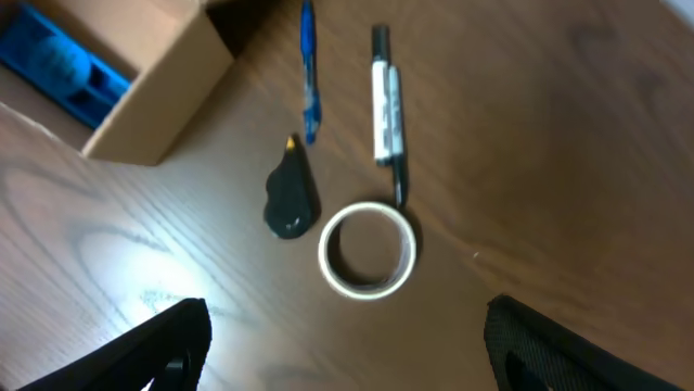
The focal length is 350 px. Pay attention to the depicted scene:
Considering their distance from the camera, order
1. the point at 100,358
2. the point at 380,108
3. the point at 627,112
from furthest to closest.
the point at 627,112 → the point at 380,108 → the point at 100,358

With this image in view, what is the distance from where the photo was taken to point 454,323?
35.5cm

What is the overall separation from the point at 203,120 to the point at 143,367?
0.31 m

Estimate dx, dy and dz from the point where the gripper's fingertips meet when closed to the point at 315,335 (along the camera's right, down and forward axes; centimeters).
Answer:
(-2.8, 10.5, 25.4)

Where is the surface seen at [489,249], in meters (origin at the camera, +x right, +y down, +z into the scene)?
(0.148, 0.056, 0.357)

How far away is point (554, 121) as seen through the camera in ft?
1.18

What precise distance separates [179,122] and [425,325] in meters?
0.31

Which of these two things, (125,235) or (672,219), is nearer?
(125,235)

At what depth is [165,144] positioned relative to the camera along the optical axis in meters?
0.33

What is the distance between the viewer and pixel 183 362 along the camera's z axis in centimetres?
8.4

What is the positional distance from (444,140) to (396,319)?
186mm

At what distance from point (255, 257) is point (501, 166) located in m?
0.26

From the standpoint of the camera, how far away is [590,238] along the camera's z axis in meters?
0.36

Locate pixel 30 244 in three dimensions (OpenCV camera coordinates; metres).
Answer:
(-0.301, 0.049, 0.336)

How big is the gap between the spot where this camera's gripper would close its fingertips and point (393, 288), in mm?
242

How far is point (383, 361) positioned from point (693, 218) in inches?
14.06

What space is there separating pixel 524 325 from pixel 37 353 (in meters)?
0.44

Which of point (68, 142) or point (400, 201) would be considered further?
point (400, 201)

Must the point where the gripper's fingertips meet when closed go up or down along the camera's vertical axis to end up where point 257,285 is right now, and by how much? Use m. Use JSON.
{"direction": "down", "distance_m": 0.055}

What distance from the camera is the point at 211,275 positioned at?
344 mm

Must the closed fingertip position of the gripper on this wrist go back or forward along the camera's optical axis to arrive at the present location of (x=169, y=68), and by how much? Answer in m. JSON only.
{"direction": "forward", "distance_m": 0.166}

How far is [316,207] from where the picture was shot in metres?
0.35

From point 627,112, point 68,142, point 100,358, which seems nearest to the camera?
point 100,358

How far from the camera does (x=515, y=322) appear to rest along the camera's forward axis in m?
0.08

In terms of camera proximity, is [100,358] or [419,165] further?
[419,165]

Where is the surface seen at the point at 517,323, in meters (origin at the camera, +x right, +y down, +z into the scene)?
(0.038, 0.028, 0.077)

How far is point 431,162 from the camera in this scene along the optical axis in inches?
13.93
